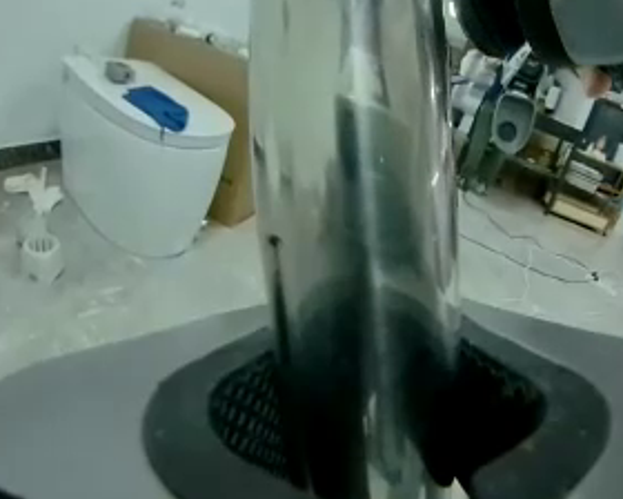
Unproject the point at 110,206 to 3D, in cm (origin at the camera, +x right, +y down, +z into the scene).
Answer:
(-63.3, -10.2, 101.3)

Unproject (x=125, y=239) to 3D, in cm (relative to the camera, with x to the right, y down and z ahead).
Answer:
(-59.0, -0.5, 105.8)

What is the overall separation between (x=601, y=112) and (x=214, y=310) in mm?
3998

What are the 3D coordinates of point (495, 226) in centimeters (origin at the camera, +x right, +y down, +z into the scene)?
(126.2, -10.3, 215.6)

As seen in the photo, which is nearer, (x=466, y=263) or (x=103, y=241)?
(x=103, y=241)

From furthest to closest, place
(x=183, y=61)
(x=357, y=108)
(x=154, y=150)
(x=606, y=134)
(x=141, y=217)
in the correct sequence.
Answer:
(x=606, y=134), (x=183, y=61), (x=141, y=217), (x=154, y=150), (x=357, y=108)

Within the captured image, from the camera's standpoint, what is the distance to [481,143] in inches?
93.68

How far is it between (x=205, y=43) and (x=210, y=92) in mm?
209

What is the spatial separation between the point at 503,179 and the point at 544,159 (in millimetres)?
475

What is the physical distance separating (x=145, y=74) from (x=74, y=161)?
38.9 cm

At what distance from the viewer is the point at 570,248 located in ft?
7.17

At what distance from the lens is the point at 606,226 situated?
271.0 cm

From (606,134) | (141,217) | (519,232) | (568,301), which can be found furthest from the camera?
(606,134)

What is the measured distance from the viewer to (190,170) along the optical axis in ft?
3.00

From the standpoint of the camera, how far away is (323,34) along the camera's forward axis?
6.2cm

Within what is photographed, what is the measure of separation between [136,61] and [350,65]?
4.944ft

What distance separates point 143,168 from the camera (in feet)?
2.87

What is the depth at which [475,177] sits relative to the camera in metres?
2.49

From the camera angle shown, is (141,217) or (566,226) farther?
(566,226)

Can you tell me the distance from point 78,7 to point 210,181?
89.6 centimetres

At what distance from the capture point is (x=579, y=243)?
232.8 centimetres

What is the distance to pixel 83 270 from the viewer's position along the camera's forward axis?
37.86 inches

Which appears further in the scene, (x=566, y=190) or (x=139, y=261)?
(x=566, y=190)
